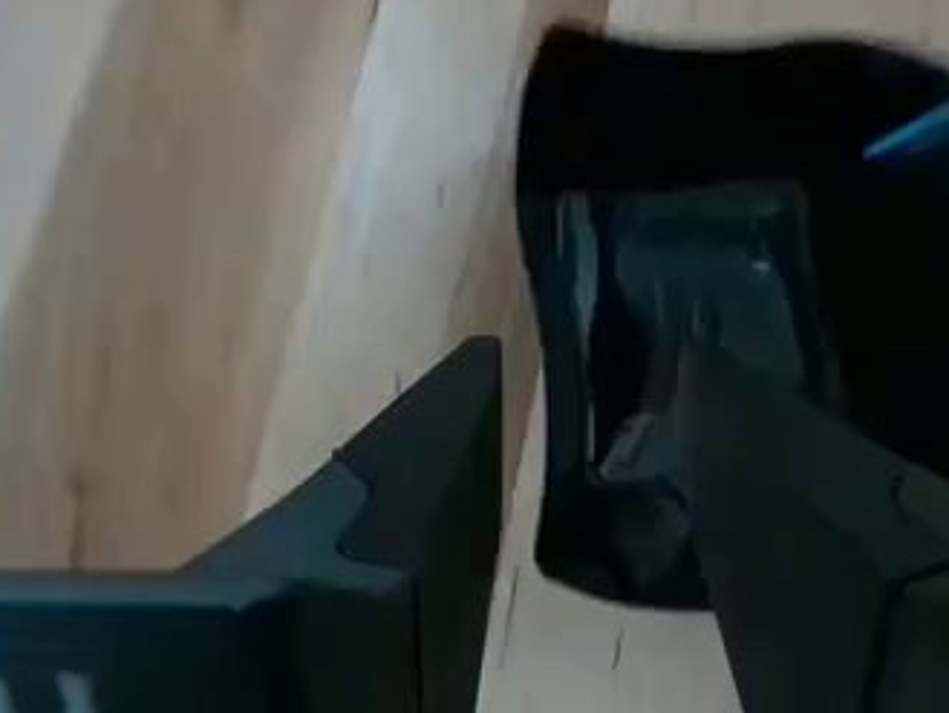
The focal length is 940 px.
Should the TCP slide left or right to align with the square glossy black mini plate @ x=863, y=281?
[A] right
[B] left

[A] right

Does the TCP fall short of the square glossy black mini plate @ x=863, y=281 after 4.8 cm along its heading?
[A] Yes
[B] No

[A] Yes

